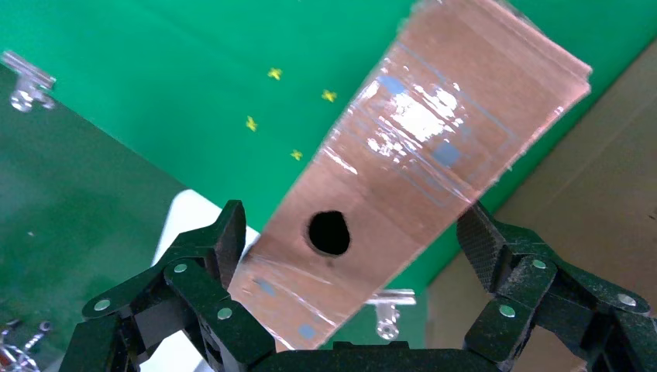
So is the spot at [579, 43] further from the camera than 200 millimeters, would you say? Yes
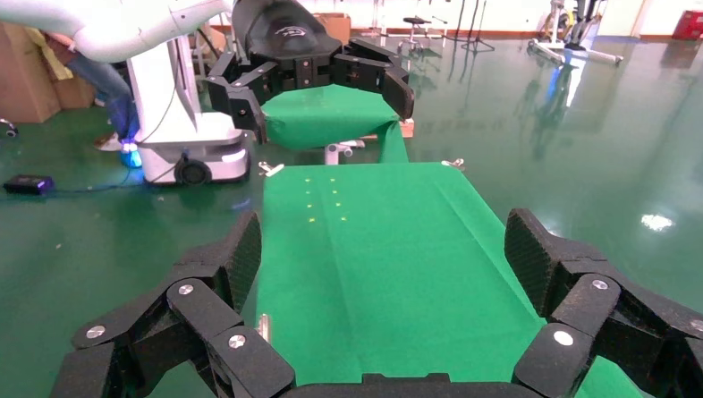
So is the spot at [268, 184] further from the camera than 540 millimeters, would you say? Yes
